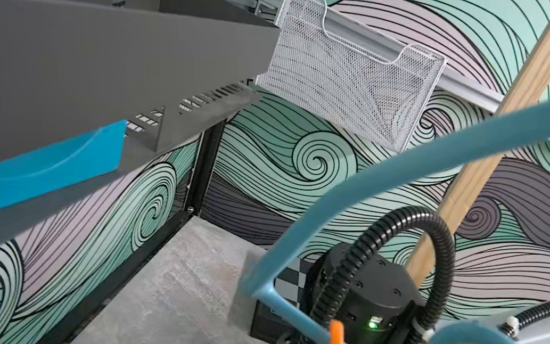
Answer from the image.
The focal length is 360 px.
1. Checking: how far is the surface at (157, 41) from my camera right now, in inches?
In camera coordinates, the surface at (157, 41) has a depth of 5.6 inches.
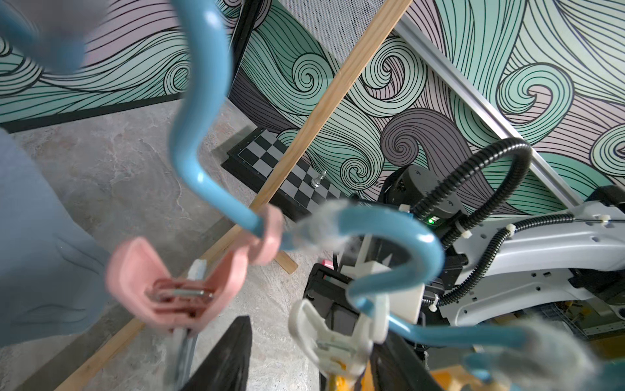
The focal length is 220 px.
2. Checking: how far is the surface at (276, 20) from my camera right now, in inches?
In camera coordinates, the surface at (276, 20) has a depth of 23.6 inches.
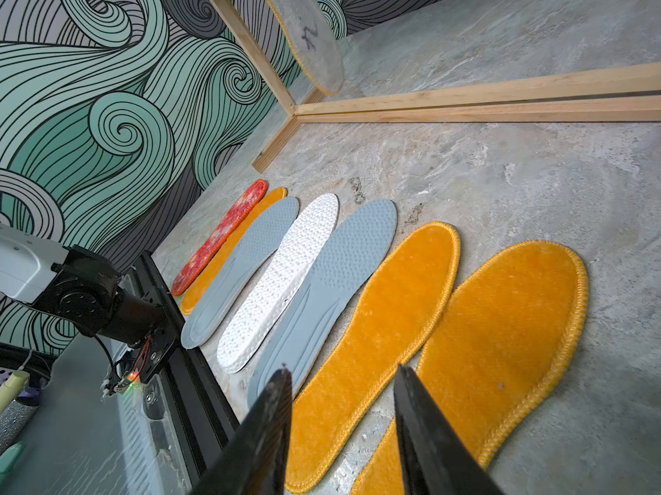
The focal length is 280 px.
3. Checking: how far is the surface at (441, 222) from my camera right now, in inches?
In camera coordinates, the surface at (441, 222) has a depth of 10.2 inches.
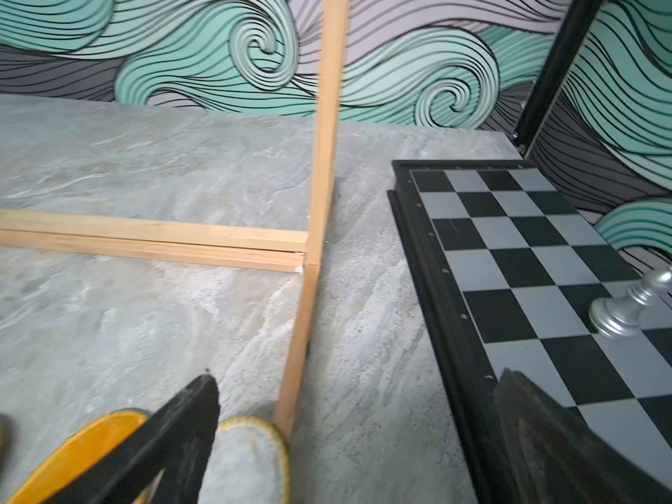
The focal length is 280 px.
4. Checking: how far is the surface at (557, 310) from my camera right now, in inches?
In camera coordinates, the surface at (557, 310) has a depth of 8.0 inches.
